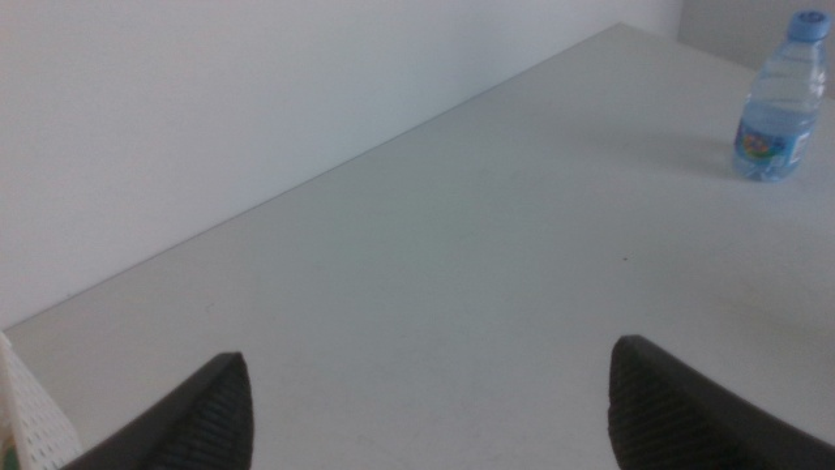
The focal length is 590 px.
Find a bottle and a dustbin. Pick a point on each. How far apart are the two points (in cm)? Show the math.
Bottle: at (779, 97), depth ≈ 55.2 cm
Dustbin: at (26, 418), depth ≈ 36.8 cm
Gap across the image ≈ 62.8 cm
Depth gap = 55.2 − 36.8 = 18.4 cm
Distance = √(gap across the image² + depth gap²) = √(62.8² + 18.4²) = 65.4 cm
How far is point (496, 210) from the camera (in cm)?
65.1
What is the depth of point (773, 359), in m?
0.468
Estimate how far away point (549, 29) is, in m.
0.854
